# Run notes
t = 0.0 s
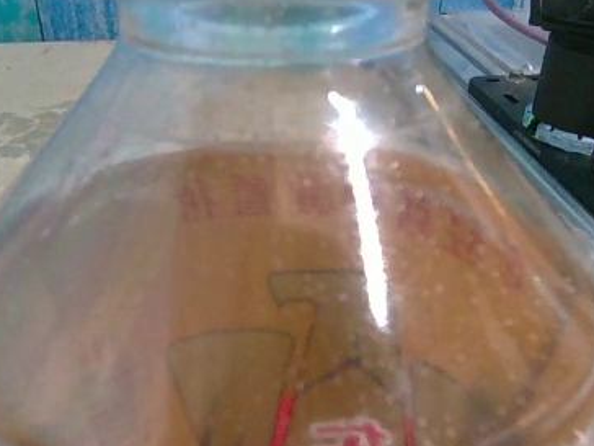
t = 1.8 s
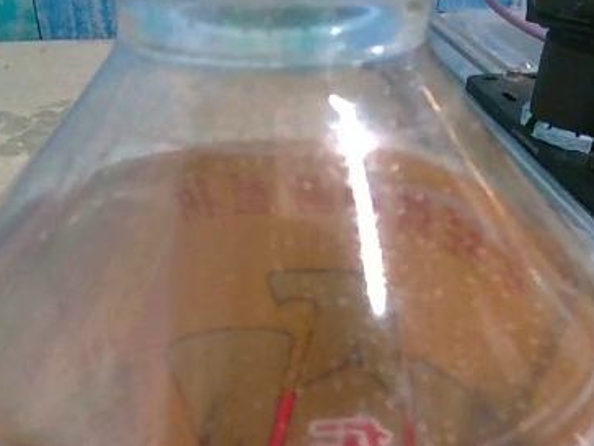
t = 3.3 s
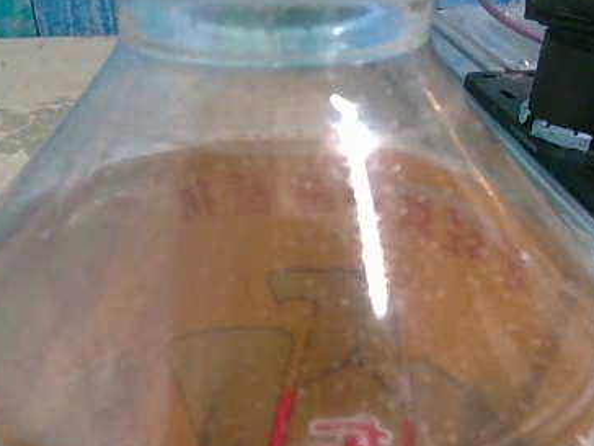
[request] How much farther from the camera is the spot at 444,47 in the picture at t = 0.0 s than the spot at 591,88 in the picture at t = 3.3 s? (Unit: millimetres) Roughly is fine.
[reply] 208 mm
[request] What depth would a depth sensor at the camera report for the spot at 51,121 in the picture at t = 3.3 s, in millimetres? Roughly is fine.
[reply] 405 mm
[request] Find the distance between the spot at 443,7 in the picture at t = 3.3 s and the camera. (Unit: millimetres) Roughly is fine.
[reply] 667 mm
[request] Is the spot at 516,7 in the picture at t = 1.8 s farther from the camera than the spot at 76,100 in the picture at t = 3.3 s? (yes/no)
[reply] yes
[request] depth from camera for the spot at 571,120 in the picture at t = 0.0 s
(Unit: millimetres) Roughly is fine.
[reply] 371 mm
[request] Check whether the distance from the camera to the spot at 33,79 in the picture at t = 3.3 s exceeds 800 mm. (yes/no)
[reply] no
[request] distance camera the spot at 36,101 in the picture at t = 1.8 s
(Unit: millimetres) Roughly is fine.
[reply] 435 mm
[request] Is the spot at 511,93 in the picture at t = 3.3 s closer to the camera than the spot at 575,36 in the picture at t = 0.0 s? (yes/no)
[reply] no
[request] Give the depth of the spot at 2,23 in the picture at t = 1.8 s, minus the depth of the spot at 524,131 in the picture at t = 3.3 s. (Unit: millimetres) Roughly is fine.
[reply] 194 mm
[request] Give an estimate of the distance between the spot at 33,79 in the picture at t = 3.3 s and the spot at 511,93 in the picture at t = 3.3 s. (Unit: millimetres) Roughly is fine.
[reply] 349 mm
